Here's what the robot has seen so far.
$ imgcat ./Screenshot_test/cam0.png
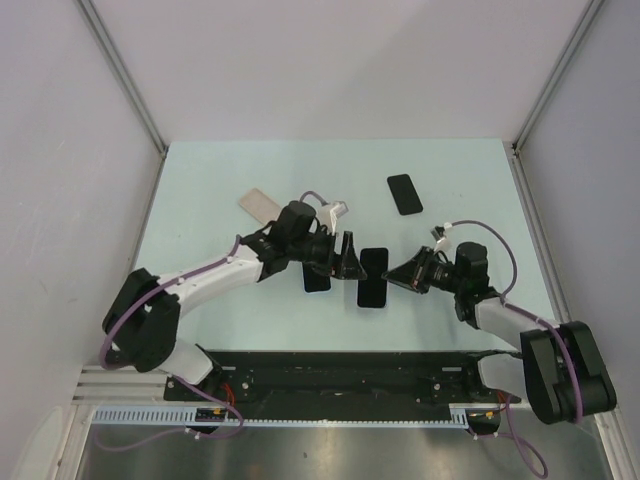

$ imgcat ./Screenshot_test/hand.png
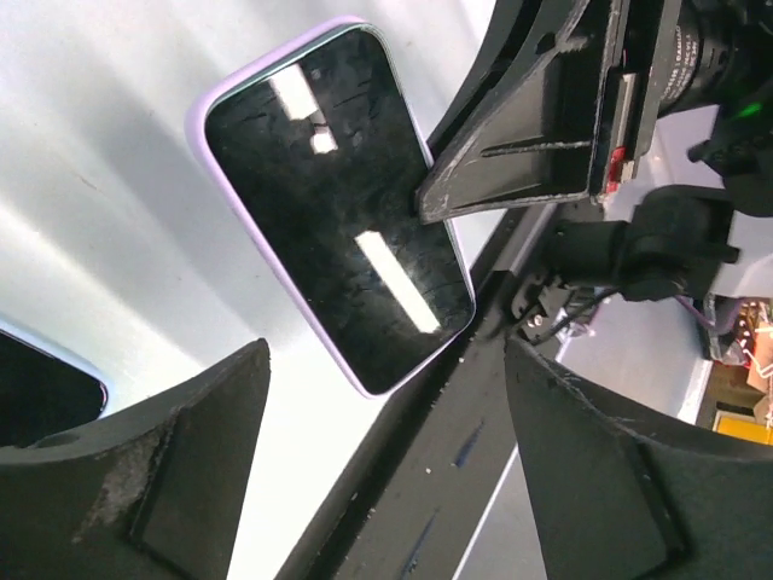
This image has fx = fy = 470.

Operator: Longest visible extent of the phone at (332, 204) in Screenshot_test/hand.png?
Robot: roughly 14.2 centimetres
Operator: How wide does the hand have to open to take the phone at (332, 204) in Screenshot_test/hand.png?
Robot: roughly 7.7 centimetres
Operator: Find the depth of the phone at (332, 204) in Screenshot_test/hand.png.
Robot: roughly 17.6 centimetres
